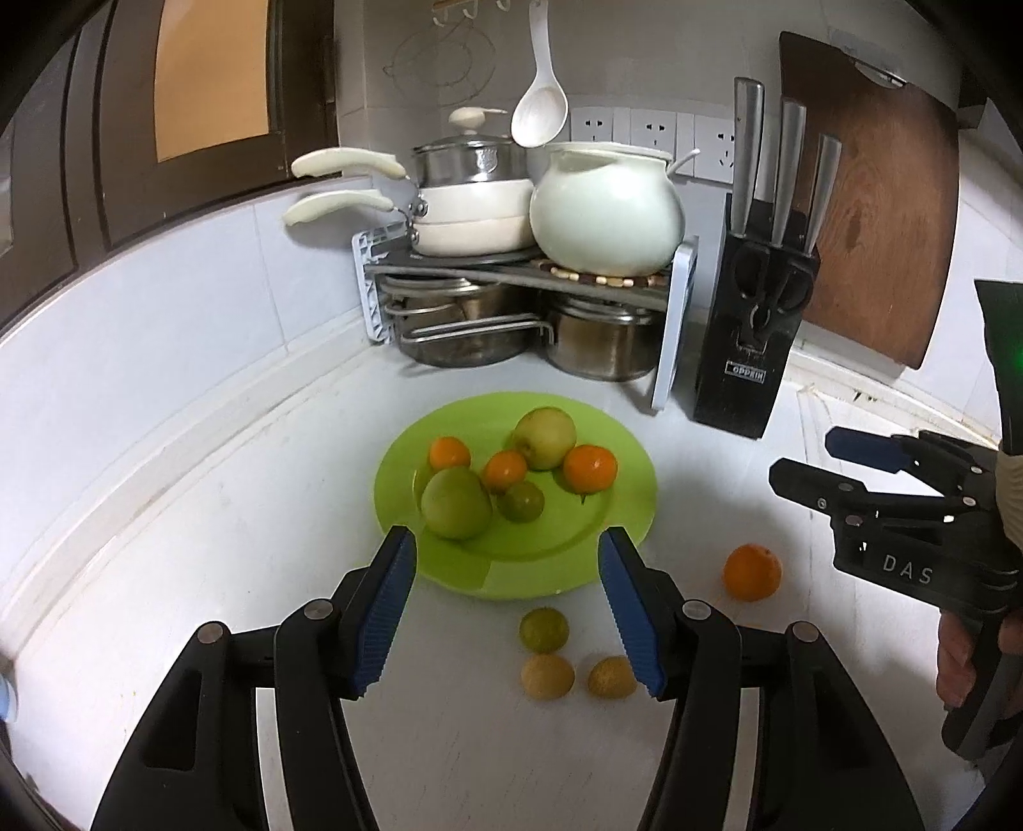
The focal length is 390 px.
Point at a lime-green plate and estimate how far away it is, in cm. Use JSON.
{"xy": [541, 558], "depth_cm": 25.0}
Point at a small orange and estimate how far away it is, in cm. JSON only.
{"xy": [751, 575], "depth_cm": 20.4}
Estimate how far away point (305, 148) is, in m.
0.385
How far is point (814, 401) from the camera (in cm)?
40.7
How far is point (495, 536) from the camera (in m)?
0.272
